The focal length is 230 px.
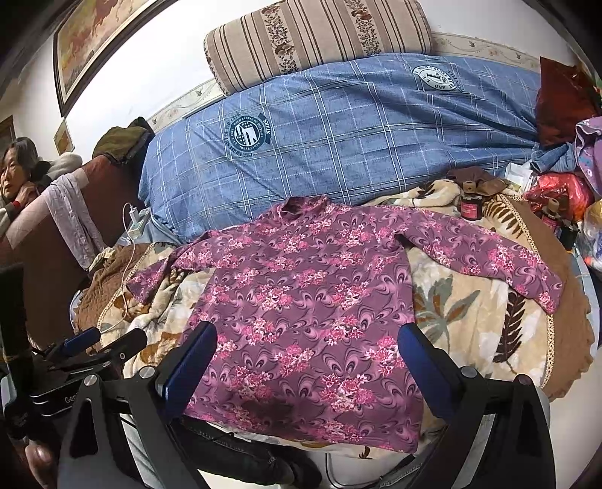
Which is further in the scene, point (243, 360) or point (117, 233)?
point (117, 233)

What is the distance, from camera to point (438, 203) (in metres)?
0.47

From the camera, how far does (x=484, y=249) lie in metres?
0.32

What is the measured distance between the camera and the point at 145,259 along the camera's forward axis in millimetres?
590

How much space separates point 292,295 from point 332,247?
0.463 ft

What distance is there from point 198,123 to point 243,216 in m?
0.36

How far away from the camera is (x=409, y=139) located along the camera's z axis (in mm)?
487

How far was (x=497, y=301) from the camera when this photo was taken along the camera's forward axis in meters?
0.26

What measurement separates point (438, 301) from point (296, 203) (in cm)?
43.1

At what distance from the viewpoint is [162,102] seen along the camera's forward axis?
72.6cm

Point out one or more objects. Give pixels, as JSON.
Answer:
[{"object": "person", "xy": [19, 176]}]

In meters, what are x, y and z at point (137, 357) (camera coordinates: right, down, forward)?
(-0.376, 0.228, 0.387)

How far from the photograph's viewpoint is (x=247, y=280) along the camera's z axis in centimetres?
47.4

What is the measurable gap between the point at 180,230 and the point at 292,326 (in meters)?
0.58

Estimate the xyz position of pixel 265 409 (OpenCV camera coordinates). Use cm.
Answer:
(-5.7, 22.4, 28.3)

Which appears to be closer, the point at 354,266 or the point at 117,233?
the point at 354,266

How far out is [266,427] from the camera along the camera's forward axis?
276 millimetres

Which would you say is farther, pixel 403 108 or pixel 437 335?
pixel 403 108
